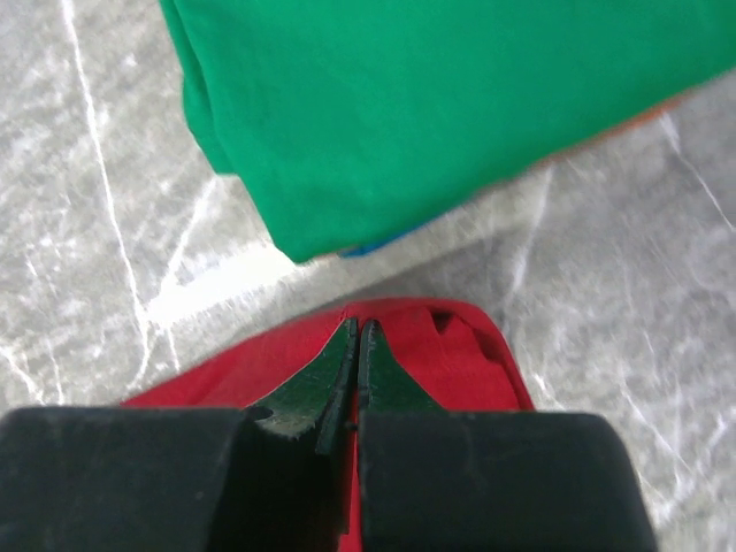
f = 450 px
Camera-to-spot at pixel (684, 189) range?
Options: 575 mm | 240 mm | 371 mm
240 mm

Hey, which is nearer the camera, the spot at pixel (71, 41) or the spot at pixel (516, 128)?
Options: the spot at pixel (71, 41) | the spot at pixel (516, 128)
the spot at pixel (516, 128)

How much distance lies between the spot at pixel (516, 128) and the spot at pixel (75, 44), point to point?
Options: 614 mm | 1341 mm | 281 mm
281 mm

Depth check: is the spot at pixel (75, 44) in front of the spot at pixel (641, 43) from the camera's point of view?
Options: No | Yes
No

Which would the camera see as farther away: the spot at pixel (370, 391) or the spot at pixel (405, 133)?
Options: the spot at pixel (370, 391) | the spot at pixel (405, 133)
the spot at pixel (405, 133)

